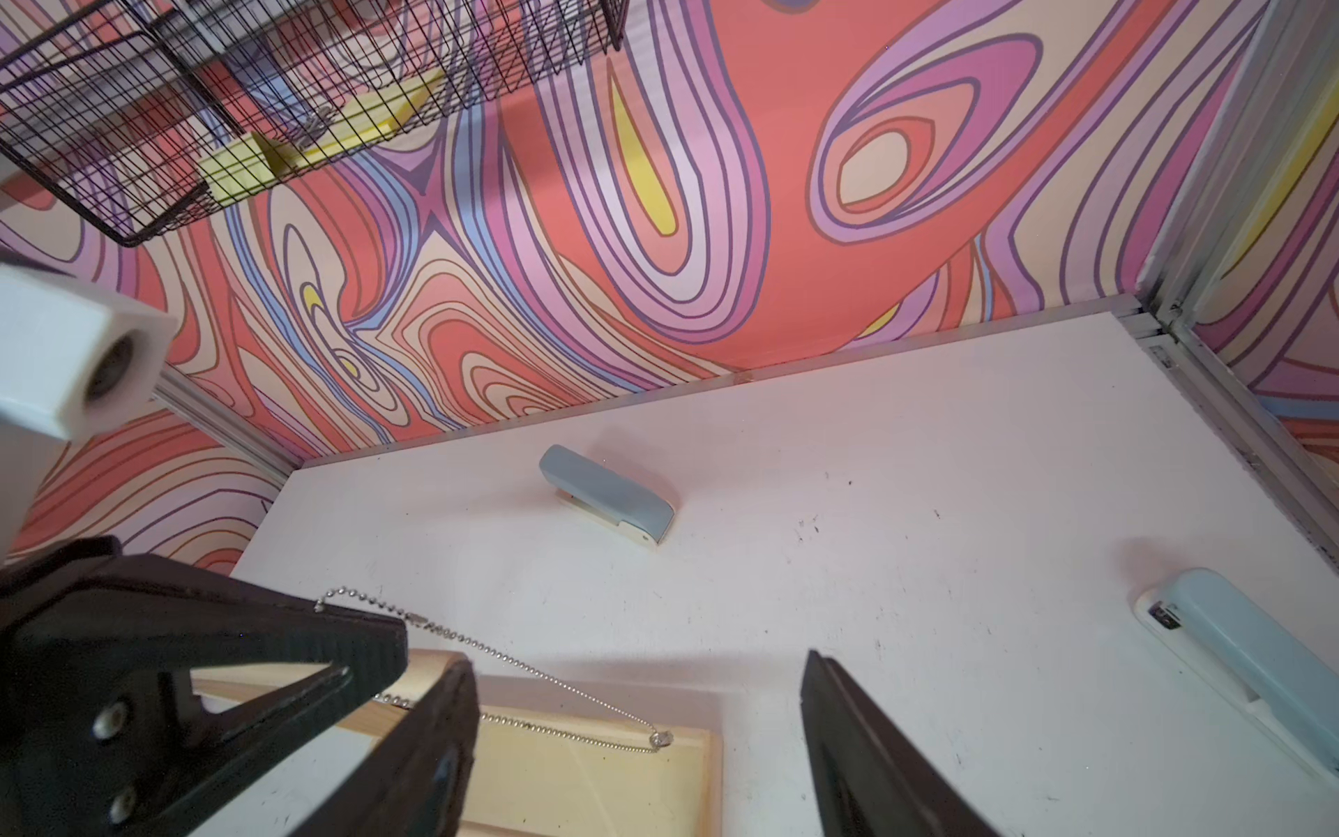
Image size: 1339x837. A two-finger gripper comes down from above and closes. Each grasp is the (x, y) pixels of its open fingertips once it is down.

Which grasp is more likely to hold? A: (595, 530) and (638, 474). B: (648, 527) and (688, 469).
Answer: A

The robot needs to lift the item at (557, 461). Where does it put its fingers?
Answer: [[580, 526], [628, 466]]

